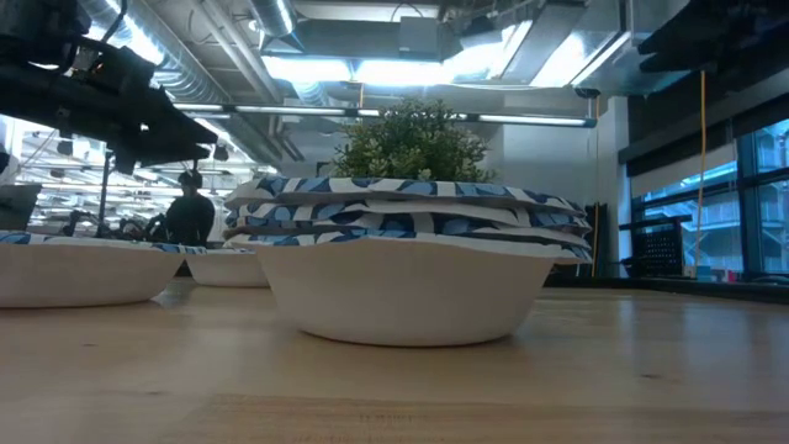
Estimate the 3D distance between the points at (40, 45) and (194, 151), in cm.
17.1
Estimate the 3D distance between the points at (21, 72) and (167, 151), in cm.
14.5
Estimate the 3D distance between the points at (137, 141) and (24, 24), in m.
0.14
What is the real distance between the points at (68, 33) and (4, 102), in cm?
9.4
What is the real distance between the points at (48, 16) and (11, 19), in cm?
3.0
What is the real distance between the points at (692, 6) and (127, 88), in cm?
57.1
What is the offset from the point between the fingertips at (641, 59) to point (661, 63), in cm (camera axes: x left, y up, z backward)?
-2.6, -0.3, -0.4
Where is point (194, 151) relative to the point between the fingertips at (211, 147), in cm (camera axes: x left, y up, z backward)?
2.5, -0.3, -0.7
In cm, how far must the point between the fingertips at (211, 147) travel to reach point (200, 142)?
3.0
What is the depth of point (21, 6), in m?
0.39
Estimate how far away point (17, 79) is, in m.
0.39
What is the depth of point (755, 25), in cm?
40.4
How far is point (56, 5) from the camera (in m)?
0.41
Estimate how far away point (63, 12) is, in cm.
41.1
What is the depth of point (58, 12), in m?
0.41
